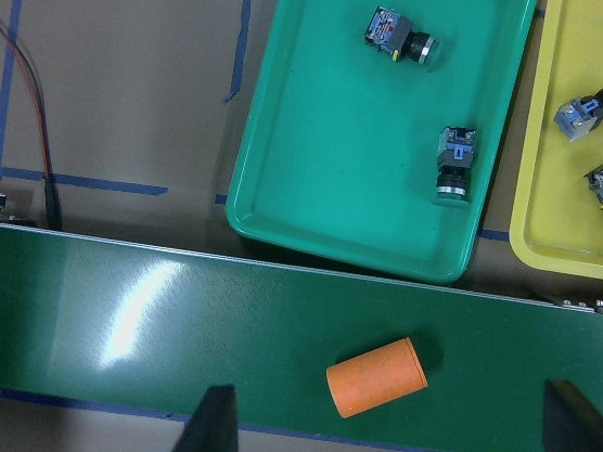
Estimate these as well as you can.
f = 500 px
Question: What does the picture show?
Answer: A green tray and a yellow tray holding small black and grey parts sit beside a dark green strip with an orange object on it.

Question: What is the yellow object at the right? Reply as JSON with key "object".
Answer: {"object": "tray"}

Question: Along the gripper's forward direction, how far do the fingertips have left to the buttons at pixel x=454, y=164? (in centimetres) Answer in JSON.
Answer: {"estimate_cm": 34.1}

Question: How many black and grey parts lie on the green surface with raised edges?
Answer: Two parts

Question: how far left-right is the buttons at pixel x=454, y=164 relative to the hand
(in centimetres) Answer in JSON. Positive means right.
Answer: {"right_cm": 9.1}

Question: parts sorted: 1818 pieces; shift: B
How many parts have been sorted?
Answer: 1818 pieces

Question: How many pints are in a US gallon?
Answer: There are 8 US pints in a US gallon.

